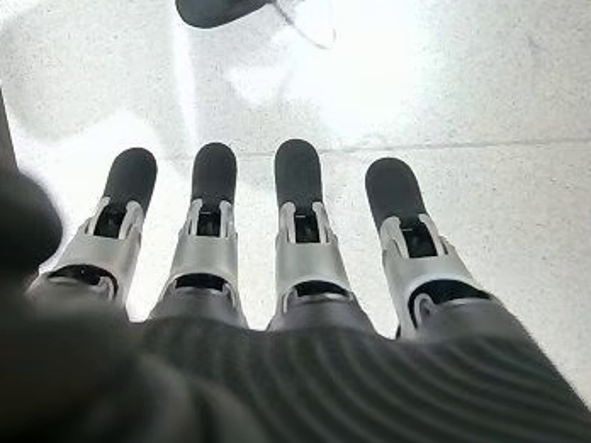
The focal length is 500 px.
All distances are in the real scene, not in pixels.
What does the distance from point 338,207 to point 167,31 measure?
0.977 feet

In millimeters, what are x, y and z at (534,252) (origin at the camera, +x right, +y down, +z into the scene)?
(277, 33, 665)

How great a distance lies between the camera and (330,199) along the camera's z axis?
0.640 metres

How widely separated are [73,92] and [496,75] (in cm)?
48.8

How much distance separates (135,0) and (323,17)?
0.215 meters

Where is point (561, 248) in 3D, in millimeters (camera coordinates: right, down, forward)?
(305, 28, 660)

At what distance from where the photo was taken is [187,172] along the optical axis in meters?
0.622

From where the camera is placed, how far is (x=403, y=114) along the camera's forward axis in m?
0.600

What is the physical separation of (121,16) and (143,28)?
0.096 ft

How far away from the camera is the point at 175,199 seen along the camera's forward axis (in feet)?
2.088

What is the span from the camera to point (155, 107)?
0.589 meters

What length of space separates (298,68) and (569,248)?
1.248 ft

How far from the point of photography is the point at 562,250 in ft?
2.168

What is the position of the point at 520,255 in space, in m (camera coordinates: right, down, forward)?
(0.263, 0.037, 0.668)

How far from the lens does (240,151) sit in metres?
0.611

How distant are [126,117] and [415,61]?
0.343 m

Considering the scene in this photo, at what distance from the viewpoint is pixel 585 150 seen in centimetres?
61.0

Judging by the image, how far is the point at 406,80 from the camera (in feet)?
1.919
